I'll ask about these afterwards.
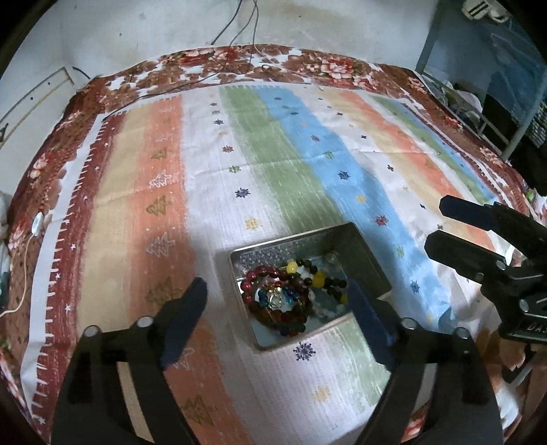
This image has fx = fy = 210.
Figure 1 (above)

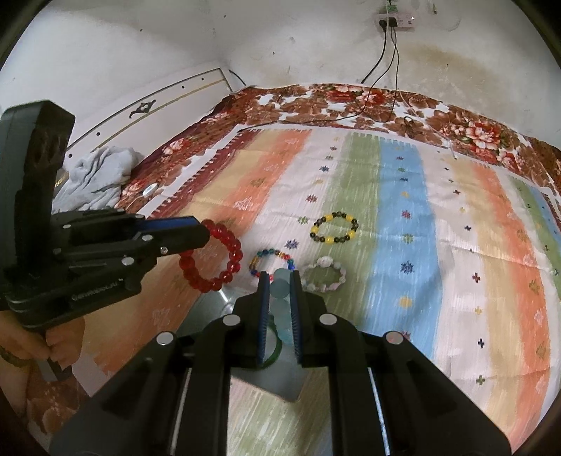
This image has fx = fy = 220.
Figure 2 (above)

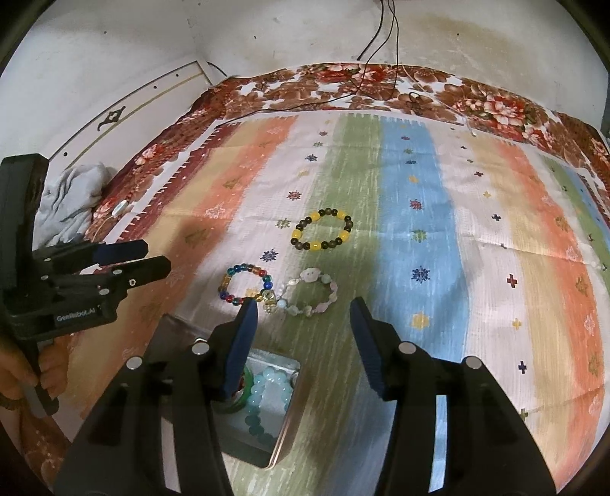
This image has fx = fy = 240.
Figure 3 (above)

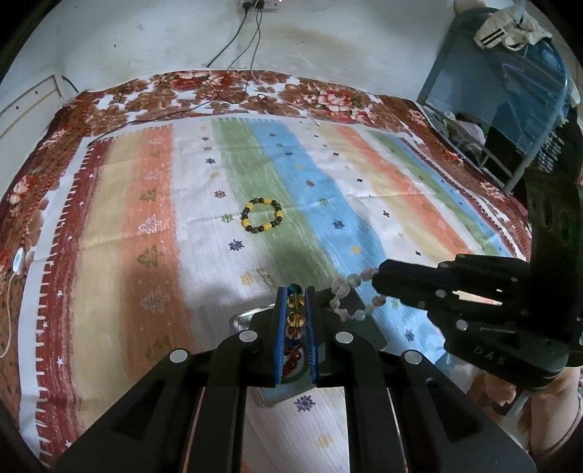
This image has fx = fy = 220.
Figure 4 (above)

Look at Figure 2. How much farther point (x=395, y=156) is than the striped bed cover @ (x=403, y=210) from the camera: 13.8 cm.
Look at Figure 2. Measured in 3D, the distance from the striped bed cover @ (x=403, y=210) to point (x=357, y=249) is 13.8 cm.
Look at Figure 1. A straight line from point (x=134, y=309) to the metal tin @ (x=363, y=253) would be 26.9 cm long.
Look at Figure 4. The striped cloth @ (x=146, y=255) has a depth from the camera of 27.2 cm.
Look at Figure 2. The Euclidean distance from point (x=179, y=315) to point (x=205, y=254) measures 11.8 cm.
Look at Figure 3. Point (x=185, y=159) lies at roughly 54.5 cm from the camera.
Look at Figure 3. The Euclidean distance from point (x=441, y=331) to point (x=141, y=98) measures 118.2 cm.
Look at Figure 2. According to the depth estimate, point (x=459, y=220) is 32.3 cm from the camera.
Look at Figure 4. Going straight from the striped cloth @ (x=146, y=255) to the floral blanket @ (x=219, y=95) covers 71.8 cm.
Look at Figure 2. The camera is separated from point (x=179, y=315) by 26.7 cm.
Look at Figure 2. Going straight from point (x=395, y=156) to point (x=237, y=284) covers 50.8 cm.
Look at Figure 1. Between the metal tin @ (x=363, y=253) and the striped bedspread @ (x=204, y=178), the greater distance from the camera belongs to the striped bedspread.
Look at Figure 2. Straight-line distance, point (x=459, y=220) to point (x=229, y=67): 136.4 cm.
